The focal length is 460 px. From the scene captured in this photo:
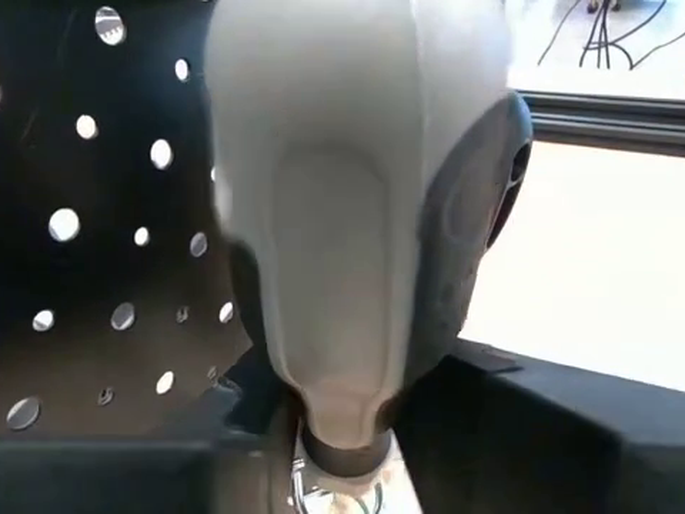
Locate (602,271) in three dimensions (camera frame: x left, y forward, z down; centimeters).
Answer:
(-18.1, 33.6, 1.1)

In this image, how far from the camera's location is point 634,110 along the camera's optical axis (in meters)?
0.455

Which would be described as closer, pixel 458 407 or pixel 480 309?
pixel 458 407

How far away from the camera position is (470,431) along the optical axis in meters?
0.068

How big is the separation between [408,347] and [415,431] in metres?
0.028

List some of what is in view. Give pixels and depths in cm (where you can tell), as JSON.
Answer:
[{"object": "perforated panel", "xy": [14, 257]}, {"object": "grey-and-black tool handle", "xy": [360, 214], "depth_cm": 5.8}]

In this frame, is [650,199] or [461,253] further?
[650,199]

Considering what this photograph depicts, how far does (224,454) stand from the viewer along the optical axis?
4.1cm

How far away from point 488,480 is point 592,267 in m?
0.320

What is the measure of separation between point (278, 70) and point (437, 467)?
0.067 meters

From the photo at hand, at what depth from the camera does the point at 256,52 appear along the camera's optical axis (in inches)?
2.06

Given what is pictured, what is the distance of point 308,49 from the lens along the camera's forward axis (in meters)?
0.051

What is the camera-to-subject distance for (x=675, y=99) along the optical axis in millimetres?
456

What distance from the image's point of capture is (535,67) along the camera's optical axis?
0.554 metres

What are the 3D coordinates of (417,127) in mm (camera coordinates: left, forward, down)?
(-8, 54, -15)

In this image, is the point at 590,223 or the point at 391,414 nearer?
the point at 391,414

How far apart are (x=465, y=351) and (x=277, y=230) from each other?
4.2 cm

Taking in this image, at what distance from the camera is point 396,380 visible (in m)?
0.073
